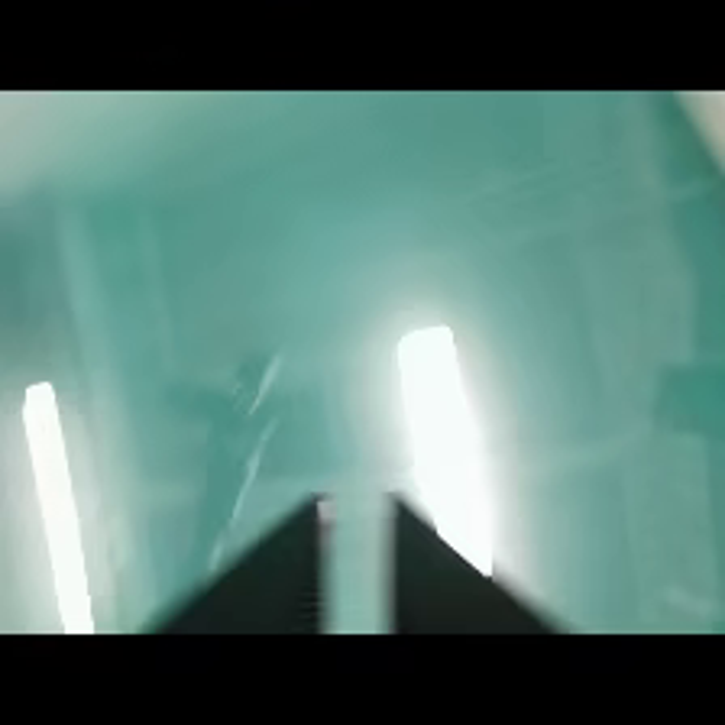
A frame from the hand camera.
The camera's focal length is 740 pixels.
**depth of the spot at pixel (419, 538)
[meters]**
0.139

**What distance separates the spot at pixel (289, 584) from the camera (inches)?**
4.7

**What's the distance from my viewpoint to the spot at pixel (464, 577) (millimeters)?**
121

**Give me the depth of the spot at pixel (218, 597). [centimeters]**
11.4

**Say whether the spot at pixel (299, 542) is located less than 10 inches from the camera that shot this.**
Yes.

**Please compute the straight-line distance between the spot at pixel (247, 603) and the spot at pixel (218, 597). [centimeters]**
0.5

